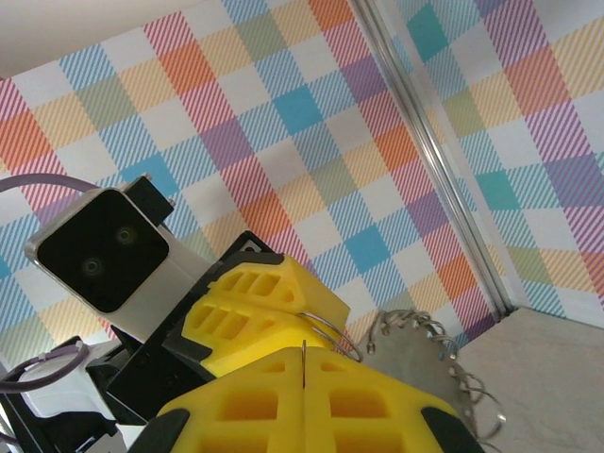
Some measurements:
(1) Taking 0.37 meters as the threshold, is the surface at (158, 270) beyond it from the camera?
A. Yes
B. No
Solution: B. No
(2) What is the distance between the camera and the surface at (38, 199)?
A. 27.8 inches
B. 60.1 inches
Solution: A. 27.8 inches
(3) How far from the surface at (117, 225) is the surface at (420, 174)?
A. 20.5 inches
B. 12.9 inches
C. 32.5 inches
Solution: C. 32.5 inches
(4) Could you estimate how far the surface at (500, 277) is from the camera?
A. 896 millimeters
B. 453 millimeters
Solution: A. 896 millimeters
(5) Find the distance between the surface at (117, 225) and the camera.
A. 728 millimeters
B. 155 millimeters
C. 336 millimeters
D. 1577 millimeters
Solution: B. 155 millimeters
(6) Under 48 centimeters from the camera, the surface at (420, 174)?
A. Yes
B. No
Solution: B. No
